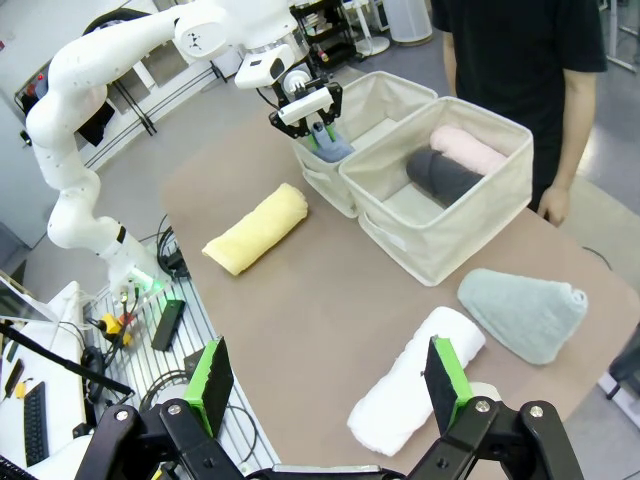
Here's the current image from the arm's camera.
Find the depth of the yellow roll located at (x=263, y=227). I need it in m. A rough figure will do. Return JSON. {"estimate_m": 0.71}
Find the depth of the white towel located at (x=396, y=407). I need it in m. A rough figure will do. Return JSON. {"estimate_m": 0.42}
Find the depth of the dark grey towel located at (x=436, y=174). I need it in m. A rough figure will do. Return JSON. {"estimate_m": 0.62}
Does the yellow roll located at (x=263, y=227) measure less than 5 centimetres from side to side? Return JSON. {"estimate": false}
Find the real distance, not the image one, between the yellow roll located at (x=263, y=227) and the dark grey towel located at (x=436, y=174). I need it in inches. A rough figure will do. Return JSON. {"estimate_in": 14}
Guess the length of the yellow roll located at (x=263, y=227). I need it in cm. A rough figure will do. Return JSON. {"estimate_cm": 22}
